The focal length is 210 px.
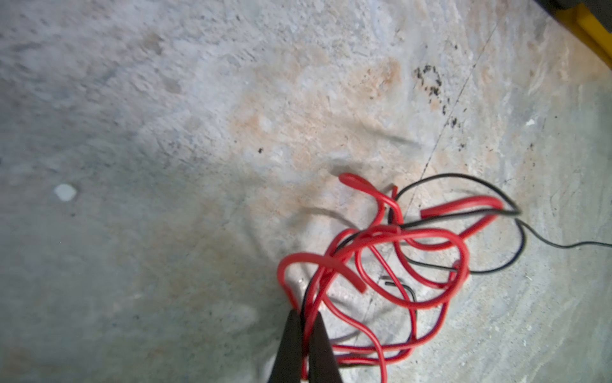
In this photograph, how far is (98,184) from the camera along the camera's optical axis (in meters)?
0.070

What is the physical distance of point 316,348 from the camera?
0.070 meters

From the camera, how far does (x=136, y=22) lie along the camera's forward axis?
7.1cm

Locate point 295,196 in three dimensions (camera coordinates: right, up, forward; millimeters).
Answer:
(-3, 0, 96)

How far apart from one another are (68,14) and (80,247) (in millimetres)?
67

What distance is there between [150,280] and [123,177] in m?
0.035

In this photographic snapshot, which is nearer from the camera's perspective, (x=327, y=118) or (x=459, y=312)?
(x=327, y=118)

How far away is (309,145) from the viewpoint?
0.097 metres

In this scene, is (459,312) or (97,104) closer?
(97,104)

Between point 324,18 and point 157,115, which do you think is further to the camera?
point 324,18

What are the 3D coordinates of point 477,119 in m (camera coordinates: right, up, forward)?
(0.114, 0.046, 0.138)

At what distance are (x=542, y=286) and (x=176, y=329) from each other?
0.277 meters

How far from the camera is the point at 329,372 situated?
62mm

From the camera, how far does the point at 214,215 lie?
0.084m

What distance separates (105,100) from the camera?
7.0cm

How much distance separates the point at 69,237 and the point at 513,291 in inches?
10.49

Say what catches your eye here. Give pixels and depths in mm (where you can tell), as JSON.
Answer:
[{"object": "red cables", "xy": [464, 205]}, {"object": "black cable", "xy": [456, 176]}, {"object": "table", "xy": [166, 99], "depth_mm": 76}]

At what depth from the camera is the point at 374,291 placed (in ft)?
0.381
